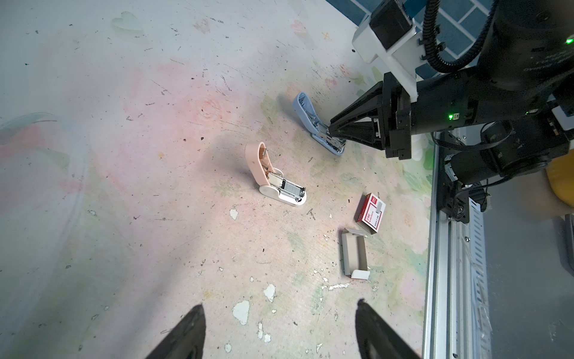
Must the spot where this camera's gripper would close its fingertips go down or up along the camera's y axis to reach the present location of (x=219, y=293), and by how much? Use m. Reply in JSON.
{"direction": "down", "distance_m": 0.044}

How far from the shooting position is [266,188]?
0.251 meters

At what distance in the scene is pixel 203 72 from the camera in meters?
0.292

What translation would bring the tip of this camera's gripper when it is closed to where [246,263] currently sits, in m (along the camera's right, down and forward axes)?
(-0.036, 0.022, 0.135)

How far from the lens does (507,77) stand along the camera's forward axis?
16.4 centimetres

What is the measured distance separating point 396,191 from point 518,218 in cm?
35.6

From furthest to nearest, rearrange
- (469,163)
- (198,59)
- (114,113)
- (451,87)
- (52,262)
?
(469,163) > (198,59) > (114,113) > (451,87) > (52,262)

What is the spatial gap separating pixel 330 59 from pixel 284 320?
1.442ft

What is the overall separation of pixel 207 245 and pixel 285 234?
94 millimetres

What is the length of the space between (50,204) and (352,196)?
1.152 feet

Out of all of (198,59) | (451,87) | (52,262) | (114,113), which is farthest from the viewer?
(198,59)

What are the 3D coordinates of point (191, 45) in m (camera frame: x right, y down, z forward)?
(-0.131, -0.209, 0.301)

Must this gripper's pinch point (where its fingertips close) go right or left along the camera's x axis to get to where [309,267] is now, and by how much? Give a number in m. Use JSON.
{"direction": "right", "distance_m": 0.039}

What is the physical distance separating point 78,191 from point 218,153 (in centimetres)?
14.2

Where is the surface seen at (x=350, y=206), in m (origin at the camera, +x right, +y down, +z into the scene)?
(0.108, 0.016, 0.307)

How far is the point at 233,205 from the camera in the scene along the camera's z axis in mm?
245

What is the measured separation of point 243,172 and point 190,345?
20.5 centimetres

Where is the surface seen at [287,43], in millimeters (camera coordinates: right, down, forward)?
(16, -265, 377)

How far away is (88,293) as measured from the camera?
17.7cm

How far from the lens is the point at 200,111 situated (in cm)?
27.1

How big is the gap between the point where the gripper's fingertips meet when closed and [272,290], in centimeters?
14.5

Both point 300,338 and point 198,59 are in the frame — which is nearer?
point 300,338

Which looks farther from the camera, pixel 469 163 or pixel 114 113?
pixel 469 163

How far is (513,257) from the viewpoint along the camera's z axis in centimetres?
40.4

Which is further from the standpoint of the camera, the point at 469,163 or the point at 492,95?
the point at 469,163

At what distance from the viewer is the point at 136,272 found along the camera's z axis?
193 millimetres

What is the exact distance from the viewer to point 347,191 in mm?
313
